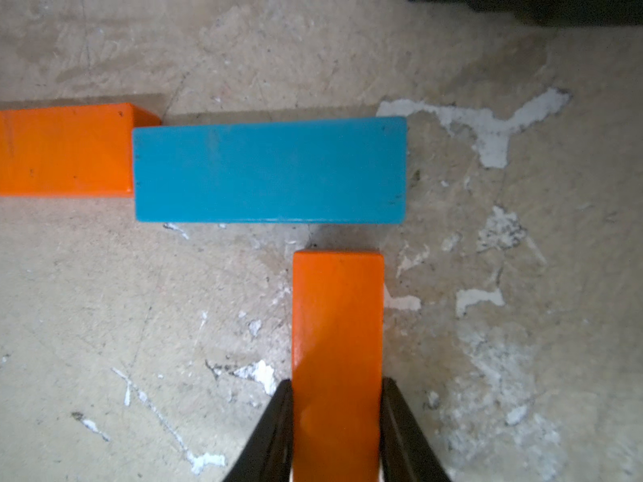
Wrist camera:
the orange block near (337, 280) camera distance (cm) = 8
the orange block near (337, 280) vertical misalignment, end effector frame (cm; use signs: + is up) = +4
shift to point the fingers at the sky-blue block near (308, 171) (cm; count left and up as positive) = [+1, +7]
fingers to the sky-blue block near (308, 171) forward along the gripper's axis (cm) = 2
